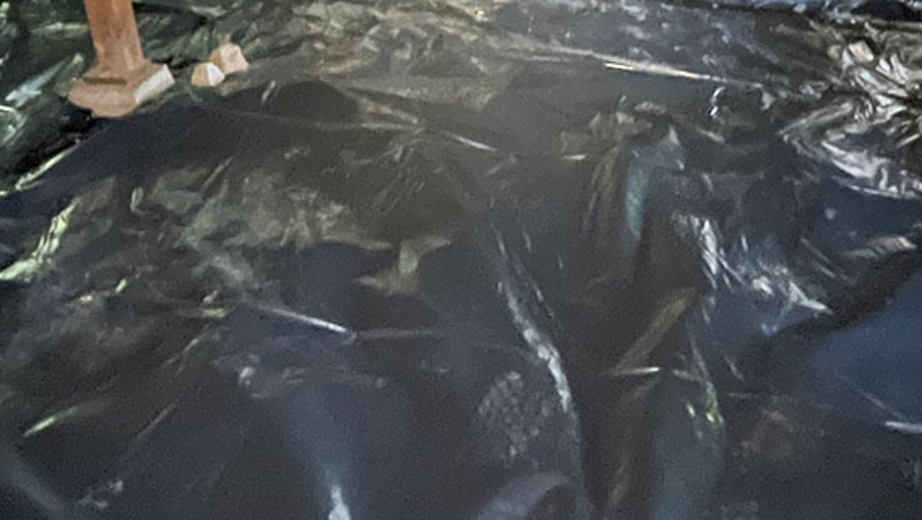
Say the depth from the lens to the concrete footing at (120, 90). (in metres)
2.23m
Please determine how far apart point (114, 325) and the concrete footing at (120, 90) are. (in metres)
0.66m
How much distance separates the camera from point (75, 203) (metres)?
1.94m
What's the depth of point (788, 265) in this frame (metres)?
1.76m
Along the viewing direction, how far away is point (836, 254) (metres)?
1.78m
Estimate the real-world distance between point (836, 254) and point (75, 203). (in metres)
1.19m
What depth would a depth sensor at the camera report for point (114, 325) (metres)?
1.70m
